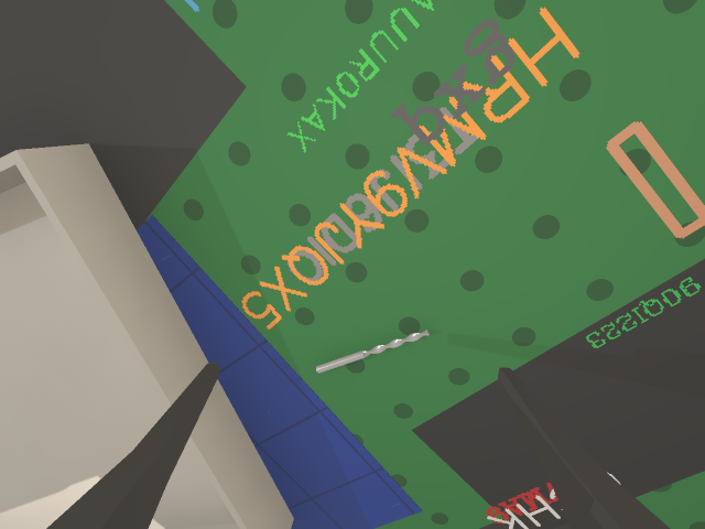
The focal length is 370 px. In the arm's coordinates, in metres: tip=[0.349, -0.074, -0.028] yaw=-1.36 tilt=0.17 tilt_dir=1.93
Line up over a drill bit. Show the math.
Drill bit: pixel (367, 353)
Where the gripper would land: (372, 315)
Offset right in the image ≈ -0.002 m
Offset up in the image ≈ -0.019 m
Image right, in the arm's axes = (cos(yaw), sin(yaw)) = (cos(-1.36), sin(-1.36)) = (0.209, -0.978)
Image up, in the arm's axes = (-sin(yaw), cos(yaw)) = (0.978, 0.209)
Move = offset right × image right + offset up × image up = -0.002 × (0.209, -0.978) + (-0.019) × (0.978, 0.209) = (-0.019, -0.002) m
Target = tip + move = (0.349, -0.074) + (-0.019, -0.002) = (0.330, -0.076) m
Length of the move = √((-0.019)² + (-0.002)²) = 0.019 m
Lined up already (within 0.02 m)? 0.019 < 0.02, so yes
